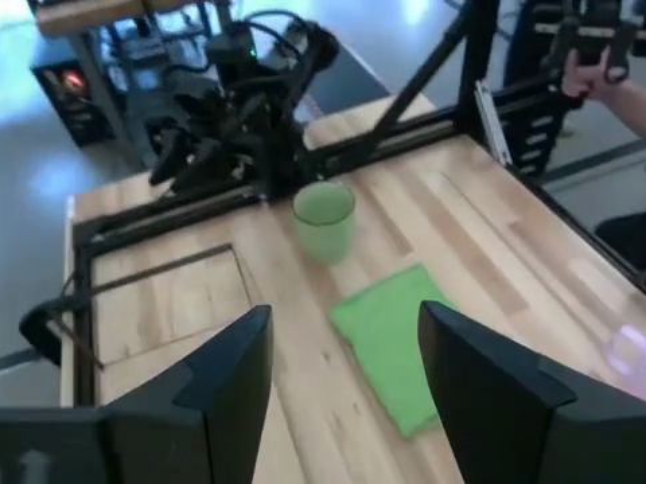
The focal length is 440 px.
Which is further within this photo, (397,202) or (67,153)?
(67,153)

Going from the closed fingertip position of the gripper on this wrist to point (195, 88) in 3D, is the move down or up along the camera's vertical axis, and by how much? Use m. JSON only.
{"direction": "up", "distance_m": 0.218}

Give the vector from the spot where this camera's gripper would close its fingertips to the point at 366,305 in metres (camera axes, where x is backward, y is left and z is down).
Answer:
(-0.494, -0.054, 0.068)

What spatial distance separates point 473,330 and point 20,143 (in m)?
3.197

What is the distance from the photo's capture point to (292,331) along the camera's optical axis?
2.003ft

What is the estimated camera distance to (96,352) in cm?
61.5

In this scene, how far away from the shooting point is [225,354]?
0.076 meters

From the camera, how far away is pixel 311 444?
506 mm

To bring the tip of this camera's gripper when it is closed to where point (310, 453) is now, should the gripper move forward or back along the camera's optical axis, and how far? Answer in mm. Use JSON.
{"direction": "forward", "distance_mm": 389}

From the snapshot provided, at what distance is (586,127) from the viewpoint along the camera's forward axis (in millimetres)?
2038

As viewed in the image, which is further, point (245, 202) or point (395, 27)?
point (395, 27)

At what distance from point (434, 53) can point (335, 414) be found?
579 millimetres

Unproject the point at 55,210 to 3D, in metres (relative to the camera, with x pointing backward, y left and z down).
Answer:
(-2.118, 1.344, -0.159)

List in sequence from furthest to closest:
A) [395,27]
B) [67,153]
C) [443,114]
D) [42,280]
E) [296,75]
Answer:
[395,27] > [67,153] > [42,280] > [443,114] > [296,75]

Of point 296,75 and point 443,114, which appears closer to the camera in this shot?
point 296,75

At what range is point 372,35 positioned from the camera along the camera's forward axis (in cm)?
282.9

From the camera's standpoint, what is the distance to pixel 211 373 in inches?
2.70

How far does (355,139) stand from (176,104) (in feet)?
1.237

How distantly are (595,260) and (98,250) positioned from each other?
790 mm

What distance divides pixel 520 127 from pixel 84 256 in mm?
865

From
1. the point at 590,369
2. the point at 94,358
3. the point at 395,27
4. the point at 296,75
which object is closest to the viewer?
the point at 590,369

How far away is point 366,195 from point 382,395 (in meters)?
0.371

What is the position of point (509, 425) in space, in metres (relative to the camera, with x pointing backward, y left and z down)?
(-0.069, -0.029, 0.029)

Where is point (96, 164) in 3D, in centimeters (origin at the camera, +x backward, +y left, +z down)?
(-233.9, 125.1, -42.7)

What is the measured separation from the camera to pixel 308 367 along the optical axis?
1.877 feet

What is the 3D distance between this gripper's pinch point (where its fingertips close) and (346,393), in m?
0.466

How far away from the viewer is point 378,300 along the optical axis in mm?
609
